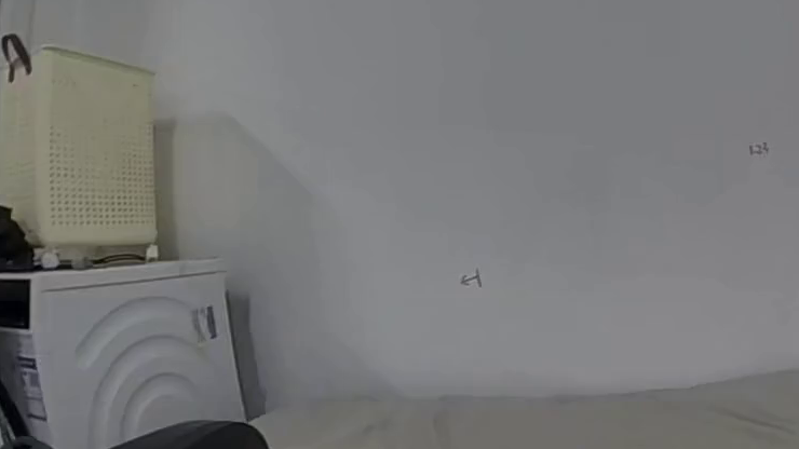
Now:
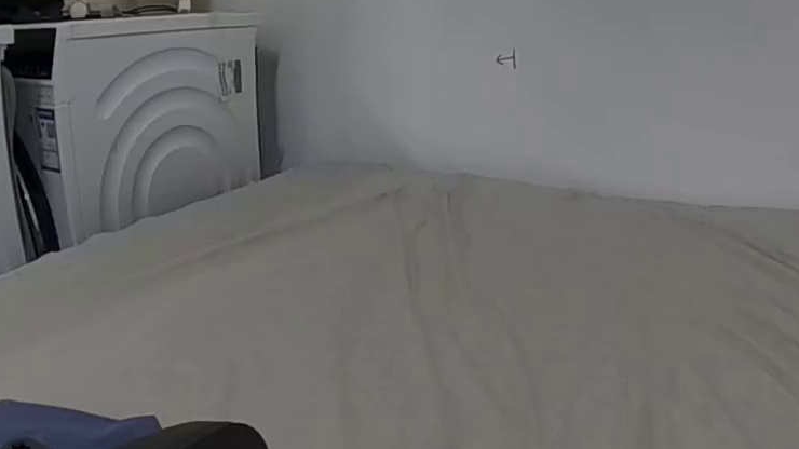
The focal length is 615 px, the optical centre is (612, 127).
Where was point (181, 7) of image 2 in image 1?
[149, 255]
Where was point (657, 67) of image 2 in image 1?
[616, 262]
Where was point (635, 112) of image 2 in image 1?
[604, 310]
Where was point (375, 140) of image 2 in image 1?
[355, 373]
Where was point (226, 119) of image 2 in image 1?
[204, 364]
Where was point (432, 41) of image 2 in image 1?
[396, 271]
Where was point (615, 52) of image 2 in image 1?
[574, 255]
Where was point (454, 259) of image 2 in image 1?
out of view
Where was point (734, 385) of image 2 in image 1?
out of view
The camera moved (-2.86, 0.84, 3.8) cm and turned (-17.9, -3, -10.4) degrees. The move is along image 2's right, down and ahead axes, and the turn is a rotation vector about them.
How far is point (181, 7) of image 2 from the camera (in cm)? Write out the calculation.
Match in image 1: (149, 255)
Lens distortion: too large to triangulate
Estimated depth ≈ 125.3 cm
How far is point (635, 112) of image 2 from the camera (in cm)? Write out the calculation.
Match in image 1: (604, 310)
Lens distortion: small
Without the rotation = (604, 310) rotated by (17.9, 3, 10.4) degrees = (621, 112)
Shift in x = 621 - 635 = -14 px
Pixels from centre = 621 - 612 = 9 px
Depth = (focal length · move right - pixels from centre · move ahead) / shift = (615 · (-2.86) - 9 · 3.8) / (-14) = (-1758.9 - 34.2) / (-14) = -1793.1 / (-14) = 128.1 cm
